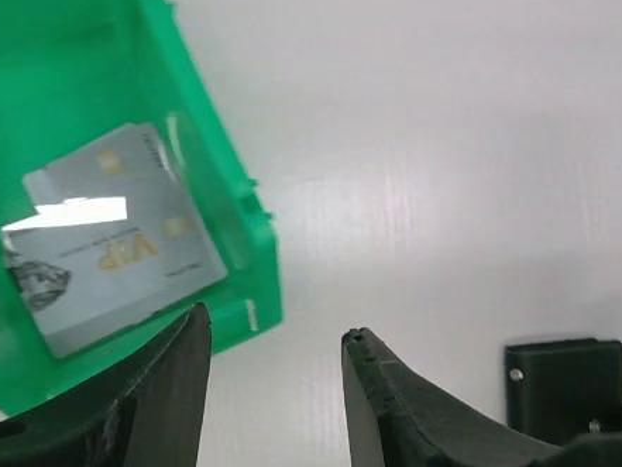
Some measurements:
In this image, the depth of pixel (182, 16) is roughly 29 centimetres.
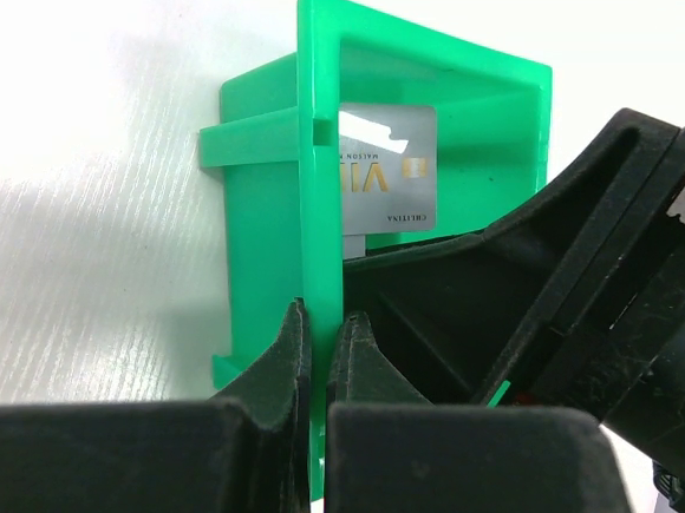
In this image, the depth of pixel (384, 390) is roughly 8 centimetres.
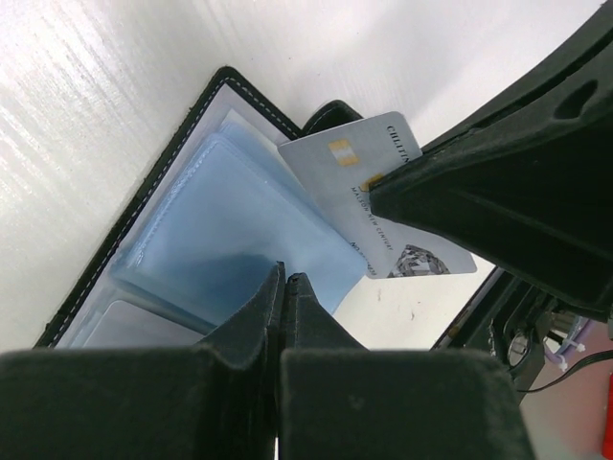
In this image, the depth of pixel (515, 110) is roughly 10 centimetres.
